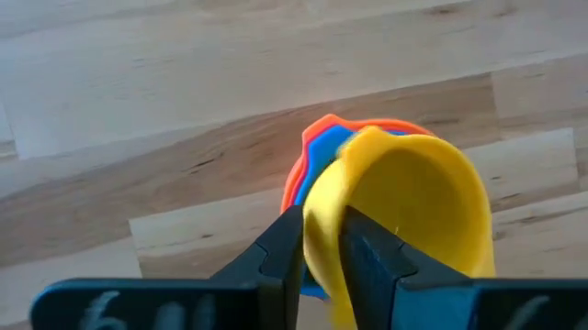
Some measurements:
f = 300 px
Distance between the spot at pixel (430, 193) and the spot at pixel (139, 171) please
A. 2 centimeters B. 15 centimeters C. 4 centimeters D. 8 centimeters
B.

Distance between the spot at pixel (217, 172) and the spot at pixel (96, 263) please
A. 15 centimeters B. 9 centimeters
B.

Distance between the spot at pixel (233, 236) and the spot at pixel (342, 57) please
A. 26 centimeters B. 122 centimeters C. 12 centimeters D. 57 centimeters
C.

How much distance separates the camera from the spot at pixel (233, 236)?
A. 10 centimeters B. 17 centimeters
B.

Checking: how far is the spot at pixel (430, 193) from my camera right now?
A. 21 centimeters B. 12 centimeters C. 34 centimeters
B.

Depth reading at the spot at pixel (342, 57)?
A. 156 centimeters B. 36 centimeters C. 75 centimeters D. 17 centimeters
D.

